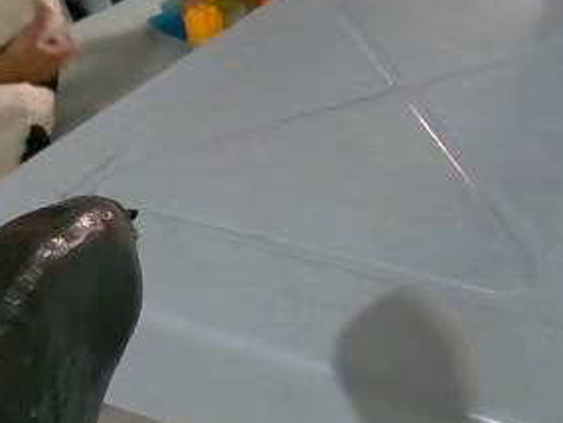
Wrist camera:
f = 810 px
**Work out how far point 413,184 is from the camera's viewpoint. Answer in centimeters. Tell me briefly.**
Point 413,184 sits 22.7 centimeters from the camera.

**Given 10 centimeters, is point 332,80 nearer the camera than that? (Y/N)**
N

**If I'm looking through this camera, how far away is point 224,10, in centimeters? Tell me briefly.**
From where the picture was taken, point 224,10 is about 103.3 centimeters away.

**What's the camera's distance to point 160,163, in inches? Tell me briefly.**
Along the camera's viewing axis, point 160,163 is 10.1 inches out.

